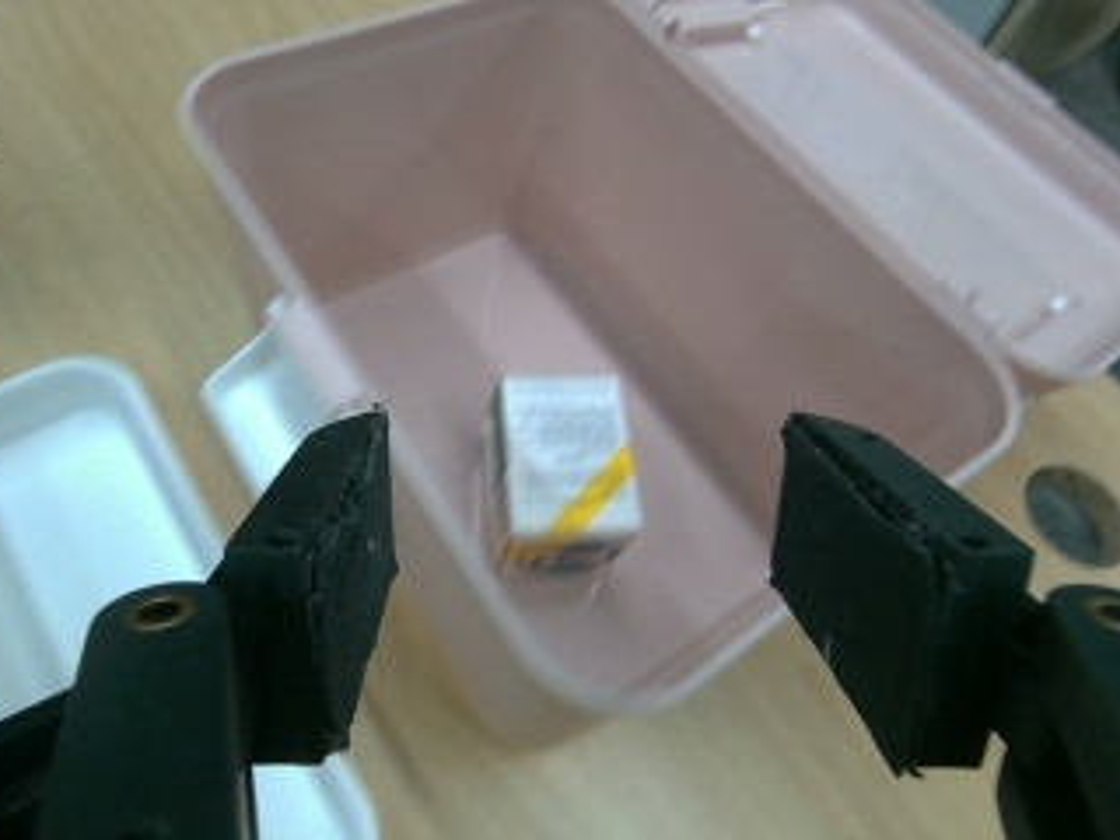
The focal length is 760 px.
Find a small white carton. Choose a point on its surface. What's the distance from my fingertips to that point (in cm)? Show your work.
Where the fingertips would meet: at (580, 463), depth: about 11.2 cm
Small white carton: at (561, 477), depth: about 26.1 cm
Forward = object depth - fingertip depth = 26.1 - 11.2 = 14.9 cm
Right of the fingertips: about 0.5 cm
Down from the fingertips: about 1.4 cm
Straight-line distance = sqrt(forward^2 + right^2 + down^2) = sqrt(14.9^2 + 0.5^2 + 1.4^2) = 15.0 cm
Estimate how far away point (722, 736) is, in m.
0.272
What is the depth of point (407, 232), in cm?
33.5
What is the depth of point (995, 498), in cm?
33.6
